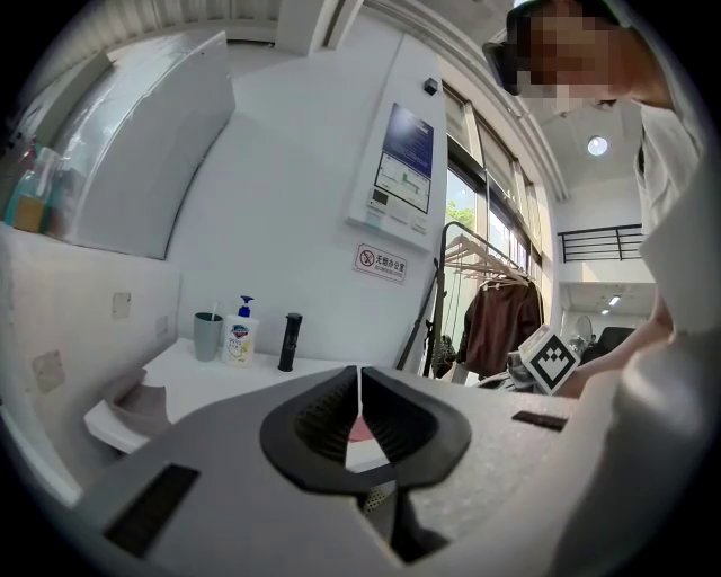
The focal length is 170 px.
- What depth would a depth sensor at the camera report for the soap bottle at pixel (x=237, y=333)? (in cm) A rough figure will do. Format: JSON
- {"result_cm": 39}
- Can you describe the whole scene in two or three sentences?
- This is a bright indoor space with white walls and tall windows, seen through a wide fisheye lens. Black gripper jaws fill the lower middle, with a cup, a pump bottle and a black cylindrical object on a white surface behind them. On the right, a person in light clothing leans in near a rack of hangers and a dark jacket.
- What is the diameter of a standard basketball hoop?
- A standard basketball hoop is about 46 cm (18 inches) in diameter.
- Depth of the grey cup at pixel (x=206, y=335) from the viewer? (in cm) A rough figure will do. Format: JSON
- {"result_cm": 35}
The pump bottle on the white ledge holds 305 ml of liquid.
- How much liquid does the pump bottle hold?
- 305 ml
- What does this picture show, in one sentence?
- A fisheye view over a dark gripper shows a white ledge with toiletries, a clothes rack by tall windows, and a person on the right.
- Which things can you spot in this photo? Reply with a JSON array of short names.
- ["gripper jaws", "cup", "pump bottle", "black cylindrical object", "wall sign", "wall poster", "clothes rack", "hangers", "dark jacket", "windows", "person", "black and white marker cube", "railing"]
- Would you say the point at (x=386, y=334) is behind the point at (x=258, y=311), depth-wise, from the camera's view? Format: JSON
- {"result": true}
- depth of the point at (x=490, y=307)
(in cm) A rough figure will do. Format: JSON
- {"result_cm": 109}
